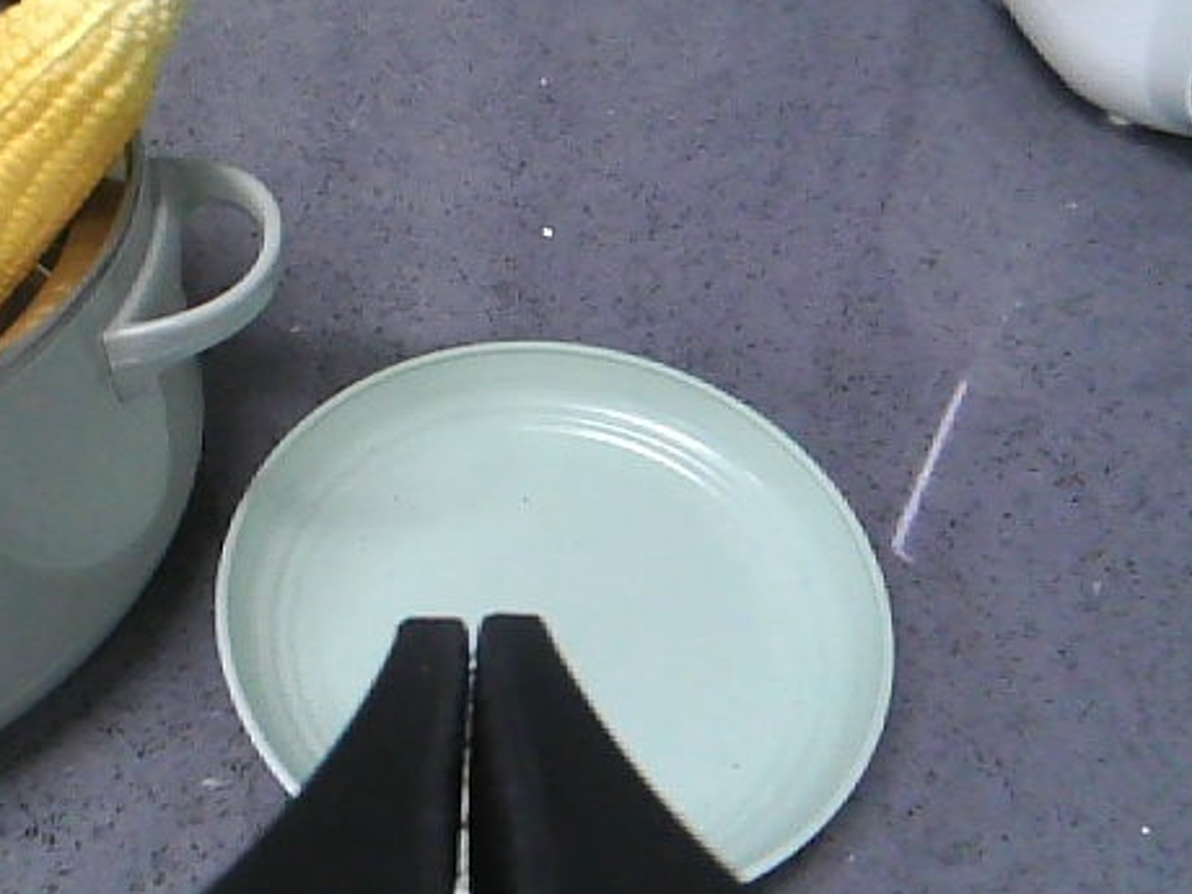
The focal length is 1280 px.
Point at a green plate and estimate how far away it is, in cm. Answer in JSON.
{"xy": [584, 488], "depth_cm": 42.9}
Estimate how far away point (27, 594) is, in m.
0.318
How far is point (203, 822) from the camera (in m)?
0.354
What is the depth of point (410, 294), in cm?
50.5
